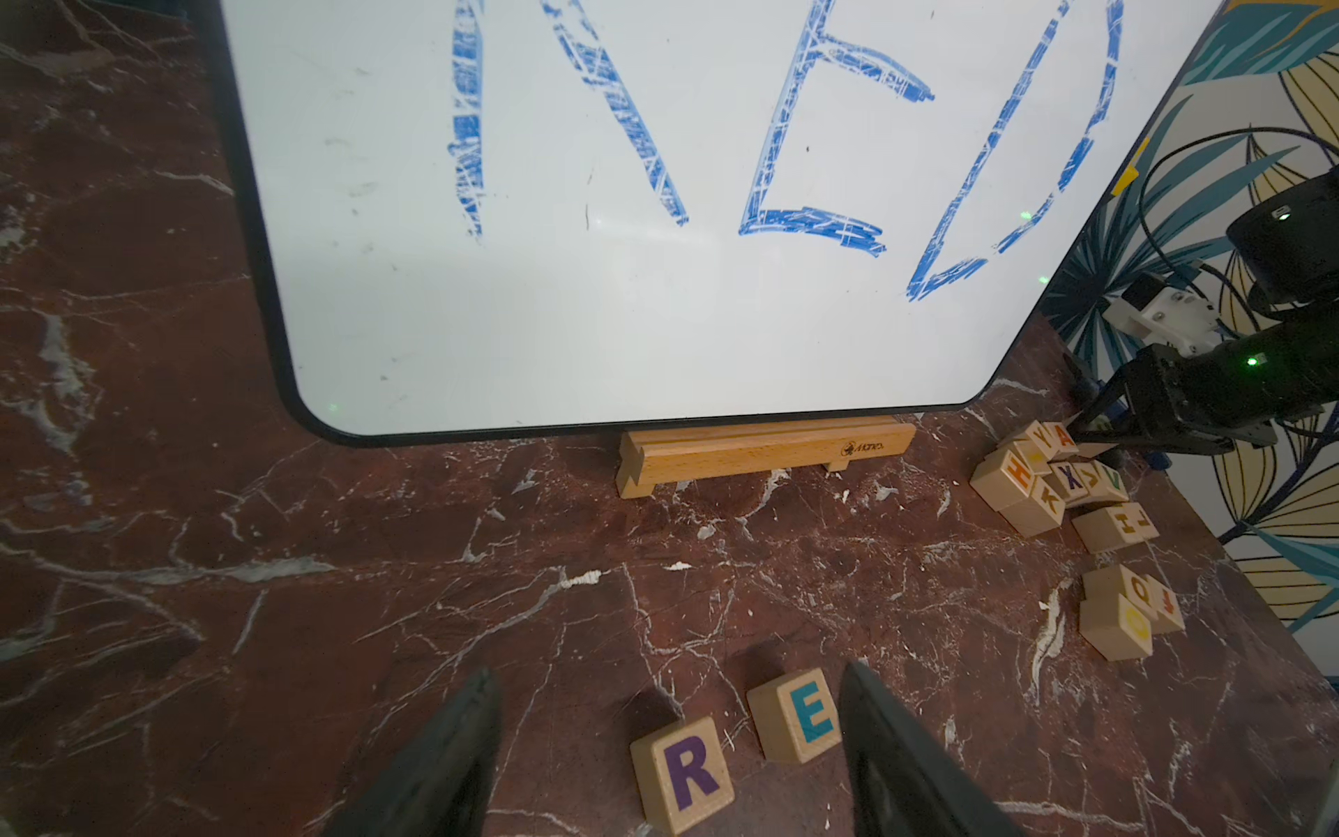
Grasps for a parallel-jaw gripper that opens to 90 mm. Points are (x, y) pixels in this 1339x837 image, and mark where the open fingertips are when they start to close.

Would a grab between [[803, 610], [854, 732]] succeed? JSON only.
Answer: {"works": false, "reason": "misses"}

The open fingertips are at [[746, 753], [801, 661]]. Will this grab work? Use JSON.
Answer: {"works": true}

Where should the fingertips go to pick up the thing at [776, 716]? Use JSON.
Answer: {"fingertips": [[773, 649], [795, 790]]}

